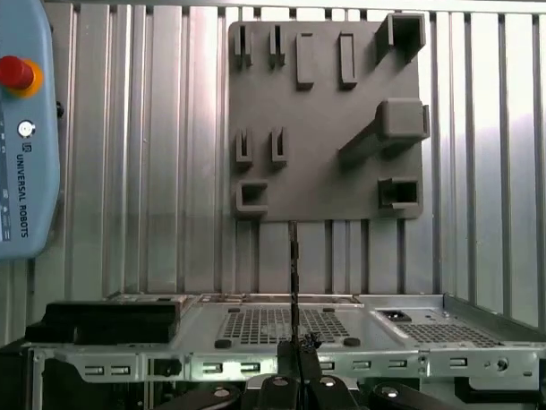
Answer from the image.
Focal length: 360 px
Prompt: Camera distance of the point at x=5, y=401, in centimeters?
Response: 20.2 centimeters

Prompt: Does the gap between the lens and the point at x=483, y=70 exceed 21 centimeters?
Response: Yes

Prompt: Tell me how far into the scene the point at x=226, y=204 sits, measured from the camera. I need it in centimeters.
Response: 38.1 centimeters

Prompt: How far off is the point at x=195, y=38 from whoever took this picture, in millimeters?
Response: 387 millimeters

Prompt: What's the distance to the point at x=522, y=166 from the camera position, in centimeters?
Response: 39.3 centimeters

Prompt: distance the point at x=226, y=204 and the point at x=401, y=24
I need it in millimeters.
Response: 258 millimeters

